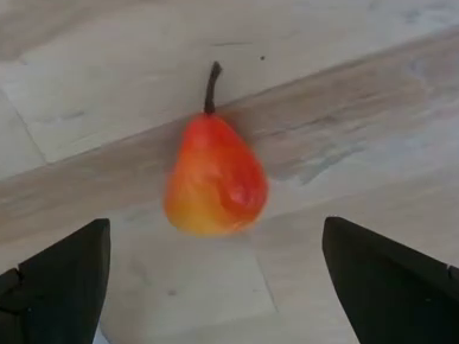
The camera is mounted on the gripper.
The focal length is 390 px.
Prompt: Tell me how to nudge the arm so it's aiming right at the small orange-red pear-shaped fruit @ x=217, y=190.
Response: 0.1 centimetres to the right and 1.1 centimetres up

